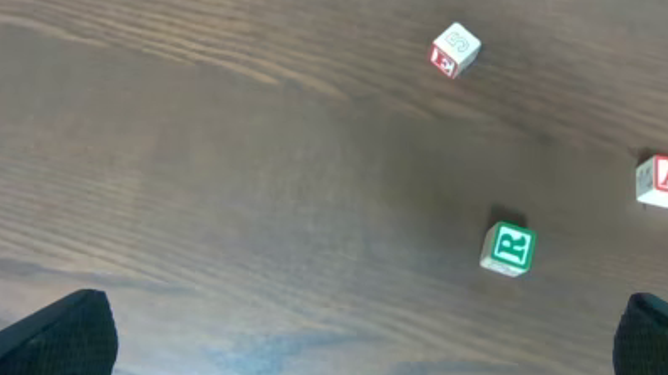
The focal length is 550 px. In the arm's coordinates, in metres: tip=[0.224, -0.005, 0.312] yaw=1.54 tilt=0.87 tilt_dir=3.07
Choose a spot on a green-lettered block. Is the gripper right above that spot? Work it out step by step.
Green-lettered block: at (508, 251)
Where the gripper would land: (334, 354)
Offset right in the picture ≈ 0.124 m
Offset up in the picture ≈ 0.070 m
Picture right, in the arm's axes = (cos(yaw), sin(yaw)) = (cos(1.54), sin(1.54)) = (0.031, 1.000)
Picture up, in the arm's axes = (-sin(yaw), cos(yaw)) = (-1.000, 0.031)
Move = offset right · picture right + offset up · picture up = 0.124 · (0.031, 1.000) + 0.070 · (-1.000, 0.031) = (-0.066, 0.126) m
New position = tip + move = (0.224, -0.005) + (-0.066, 0.126) = (0.158, 0.121) m
Distance to move = √((-0.066)² + 0.126²) = 0.142 m
Lined up (within 0.02 m)? 0.142 ≥ 0.02, so no
